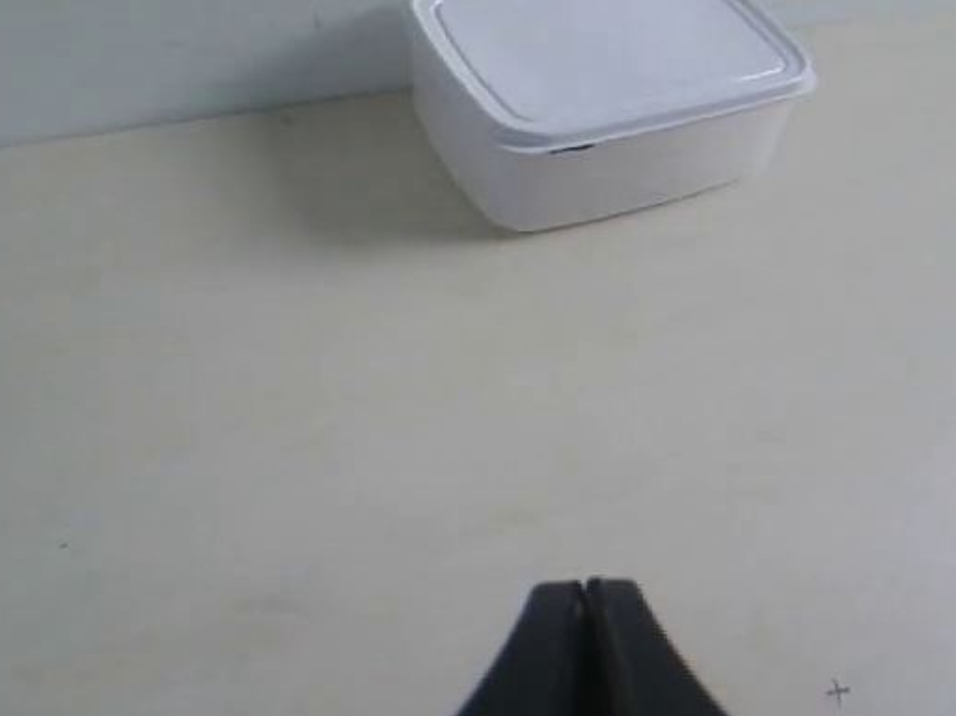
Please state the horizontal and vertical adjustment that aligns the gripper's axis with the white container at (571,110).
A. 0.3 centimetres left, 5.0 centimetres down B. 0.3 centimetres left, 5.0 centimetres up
B. 0.3 centimetres left, 5.0 centimetres up
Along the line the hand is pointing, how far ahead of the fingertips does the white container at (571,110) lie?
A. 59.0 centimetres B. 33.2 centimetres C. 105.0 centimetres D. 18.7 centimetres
B. 33.2 centimetres
